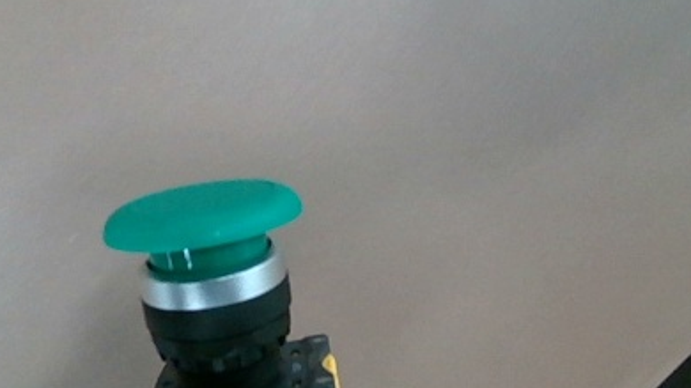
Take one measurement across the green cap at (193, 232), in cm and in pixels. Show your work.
True span ≈ 3.7 cm
Edge pixels: (110, 247), (300, 214)
Span in the image = √((300 − 110)² + (247 − 214)²) = 193 px
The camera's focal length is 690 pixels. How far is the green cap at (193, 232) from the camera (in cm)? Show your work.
Distance = focal length × true span ÷ span in the image = 690 × 3.7 ÷ 193 = 13.2 cm
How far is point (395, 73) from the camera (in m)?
0.28
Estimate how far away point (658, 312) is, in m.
0.31
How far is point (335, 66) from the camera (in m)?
0.28
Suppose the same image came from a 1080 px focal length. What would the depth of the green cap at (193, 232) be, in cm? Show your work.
Distance = focal length × true span ÷ span in the image = 1080 × 3.7 ÷ 193 = 20.7 cm
